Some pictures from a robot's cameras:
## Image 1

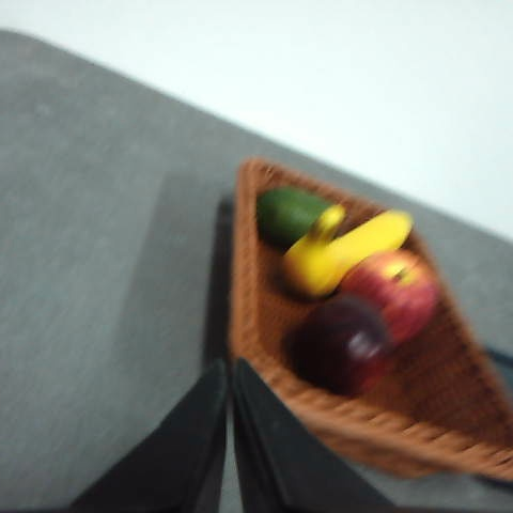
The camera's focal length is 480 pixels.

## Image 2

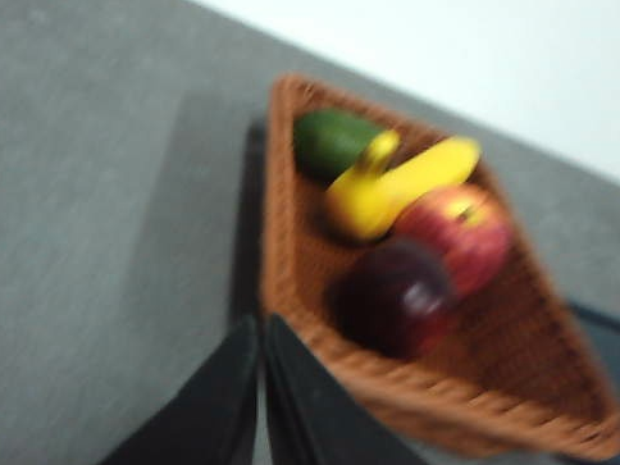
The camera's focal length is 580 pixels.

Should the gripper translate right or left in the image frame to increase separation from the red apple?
Left
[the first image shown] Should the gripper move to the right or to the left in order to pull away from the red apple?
Left
